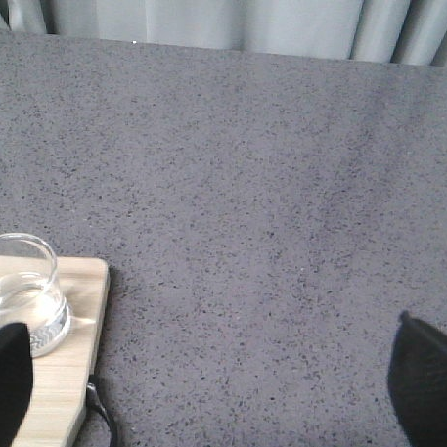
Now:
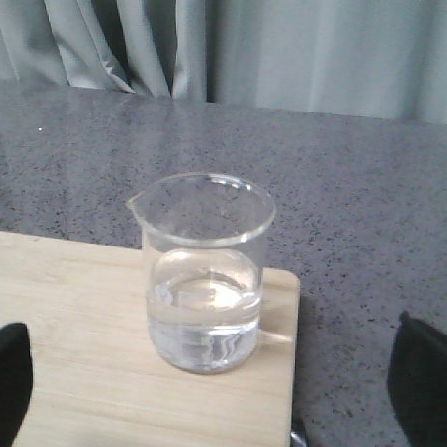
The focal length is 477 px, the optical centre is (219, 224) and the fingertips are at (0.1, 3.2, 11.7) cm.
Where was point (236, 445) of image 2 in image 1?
[51, 404]
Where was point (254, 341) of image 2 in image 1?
[68, 328]
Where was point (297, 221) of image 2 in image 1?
[121, 192]
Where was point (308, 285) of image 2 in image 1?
[122, 258]
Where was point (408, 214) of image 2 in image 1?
[208, 174]
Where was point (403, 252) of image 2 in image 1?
[196, 216]
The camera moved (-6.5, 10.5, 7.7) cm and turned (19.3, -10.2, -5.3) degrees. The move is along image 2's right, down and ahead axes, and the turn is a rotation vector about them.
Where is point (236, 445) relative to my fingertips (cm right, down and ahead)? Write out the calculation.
In image 1: (51, 404)
Lens distortion: small
Without the rotation = (51, 404) rotated by (-19.3, 10.2, 5.3) degrees = (92, 589)
Shift in x = 92 − 236 = -144 px
Pixels from centre = 92 − 219 = -127 px
Depth = (focal length × move right − pixels from centre × move ahead) ÷ shift = (477 × (-6.5) − (-127) × 7.7) ÷ (-144) = (-3100.5 − (-977.9)) ÷ (-144) = -2122.6 ÷ (-144) = 14.7 cm
Right of the camera = (x − centre x) × depth ÷ focal length = (236 − 219) × 14.7 ÷ 477 = 0.5 cm
Down from the camera = (y − centre y) × depth ÷ focal length = (445 − 224) × 14.7 ÷ 477 = 6.8 cm
From the fingertips = (right, down, depth) − fingertips = (0.5, 6.8, 14.7) − (0.1, 3.2, 11.7) = (0.4, 3.6, 3.0) cm
Between the fingers? no
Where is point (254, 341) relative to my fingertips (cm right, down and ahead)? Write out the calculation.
In image 1: (68, 328)
Lens distortion: small
Without the rotation = (68, 328) rotated by (-19.3, 10.2, 5.3) degrees = (126, 495)
Shift in y = 495 − 341 = 154 px
Pixels from centre = 495 − 224 = 271 px
Depth = (focal length × move down − pixels from centre × move ahead) ÷ shift = (477 × 10.5 − 271 × 7.7) ÷ 154 = (5008.5 − 2086.7) ÷ 154 = 2921.8 ÷ 154 = 19.0 cm
Right of the camera = (x − centre x) × depth ÷ focal length = (254 − 219) × 19.0 ÷ 477 = 1.4 cm
Down from the camera = (y − centre y) × depth ÷ focal length = (341 − 224) × 19.0 ÷ 477 = 4.7 cm
From the fingertips = (right, down, depth) − fingertips = (1.4, 4.7, 19.0) − (0.1, 3.2, 11.7) = (1.3, 1.5, 7.3) cm
Between the fingers? no
